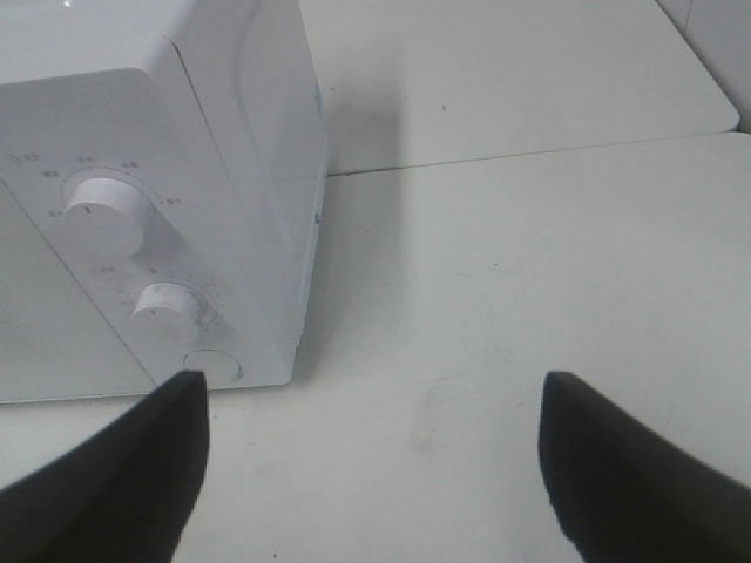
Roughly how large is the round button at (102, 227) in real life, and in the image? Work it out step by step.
Actual span ≈ 3.8 cm
Endpoints: (94, 253), (118, 181)
Span in the image = √((118 - 94)² + (253 - 181)²) = 76 px
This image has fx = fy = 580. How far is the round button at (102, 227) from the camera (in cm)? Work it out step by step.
Distance = focal length · actual span / span in the image = 580 · 3.8 / 76 = 29.0 cm
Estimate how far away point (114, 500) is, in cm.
7.6
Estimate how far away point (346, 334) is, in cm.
44.9
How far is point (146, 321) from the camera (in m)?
0.323
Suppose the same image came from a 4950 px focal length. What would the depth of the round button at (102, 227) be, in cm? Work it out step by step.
Distance = focal length · actual span / span in the image = 4950 · 3.8 / 76 = 247.5 cm
